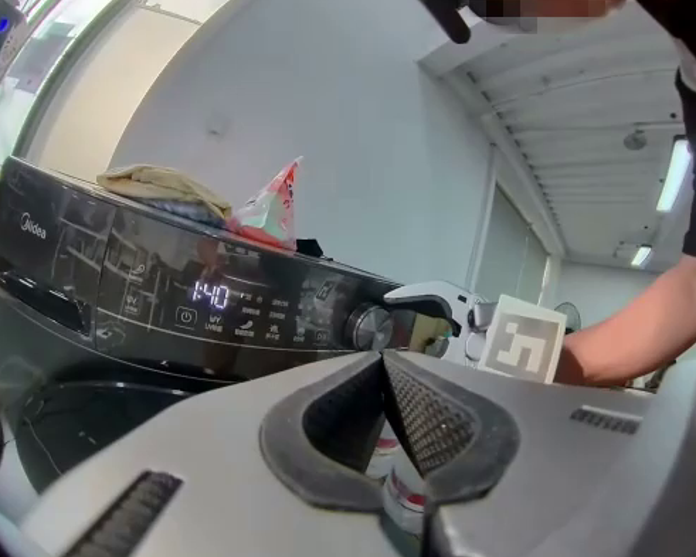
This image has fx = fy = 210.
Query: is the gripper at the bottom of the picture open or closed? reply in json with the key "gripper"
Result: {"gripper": "closed"}
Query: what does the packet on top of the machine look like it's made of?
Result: it looks like it's made of thin, shiny plastic.
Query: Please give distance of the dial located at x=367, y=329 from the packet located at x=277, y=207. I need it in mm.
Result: approximately 307 millimetres
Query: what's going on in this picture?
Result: a gripper is in front of a black midea washing machine with some folded cloth and a plastic packet on top, and a person's arm is reaching in from the right.
